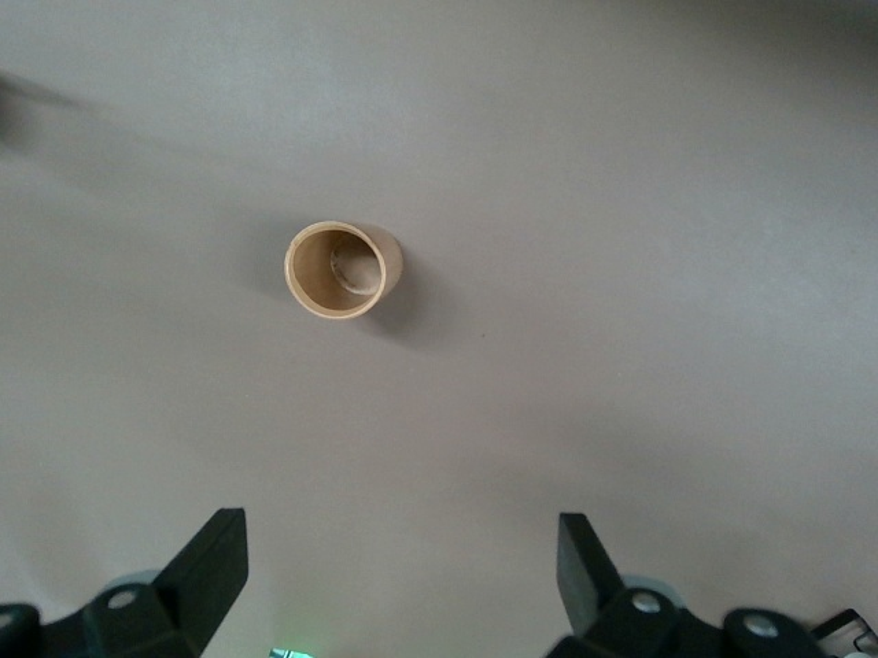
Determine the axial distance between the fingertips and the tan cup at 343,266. 38.9 cm
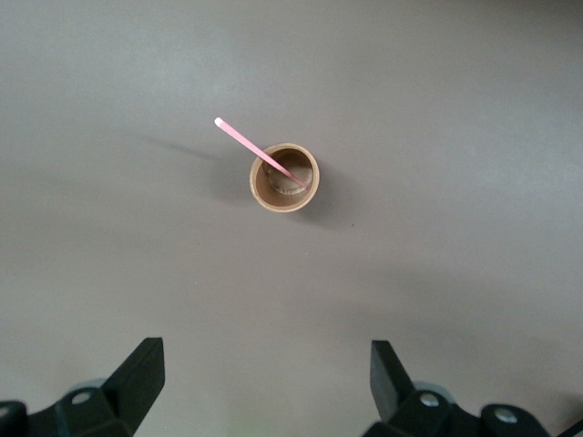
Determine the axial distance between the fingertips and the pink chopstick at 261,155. 24.7 cm
